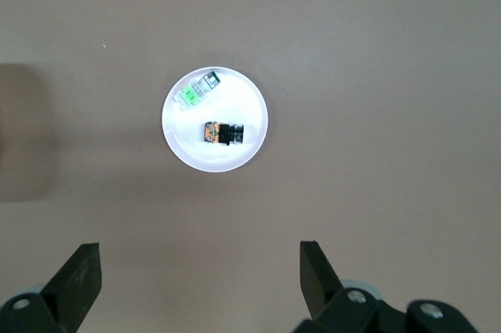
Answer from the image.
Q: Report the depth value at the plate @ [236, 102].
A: 23.8 in
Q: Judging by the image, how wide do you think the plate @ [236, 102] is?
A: 7.3 in
